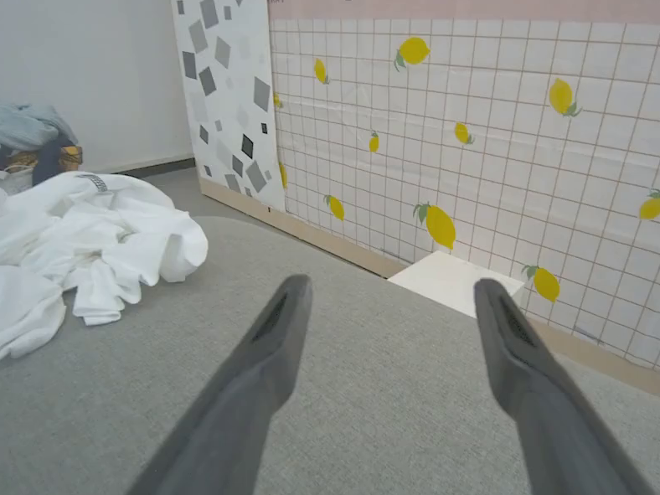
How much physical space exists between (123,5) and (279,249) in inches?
63.75

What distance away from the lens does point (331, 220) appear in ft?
3.88

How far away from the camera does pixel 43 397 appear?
28.2cm

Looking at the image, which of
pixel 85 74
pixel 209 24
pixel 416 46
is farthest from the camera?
pixel 85 74

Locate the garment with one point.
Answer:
[10,270]

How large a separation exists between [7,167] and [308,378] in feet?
4.29

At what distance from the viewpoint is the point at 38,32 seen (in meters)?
1.49

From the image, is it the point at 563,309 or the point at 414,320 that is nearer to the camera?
the point at 414,320

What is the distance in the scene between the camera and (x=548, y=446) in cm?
6.3

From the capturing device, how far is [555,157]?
2.228 ft

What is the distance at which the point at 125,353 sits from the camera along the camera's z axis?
31.7 cm

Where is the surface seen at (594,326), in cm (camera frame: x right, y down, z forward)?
(49.8, 14.9, 71.9)

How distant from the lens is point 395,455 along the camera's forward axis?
0.22 metres

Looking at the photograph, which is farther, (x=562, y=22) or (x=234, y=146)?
(x=234, y=146)

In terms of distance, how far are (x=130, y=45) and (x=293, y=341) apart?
1934 millimetres

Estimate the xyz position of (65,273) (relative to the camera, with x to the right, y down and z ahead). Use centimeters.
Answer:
(-22.7, 2.3, 37.9)

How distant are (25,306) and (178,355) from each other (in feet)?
0.41

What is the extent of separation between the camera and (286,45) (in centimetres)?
107.9
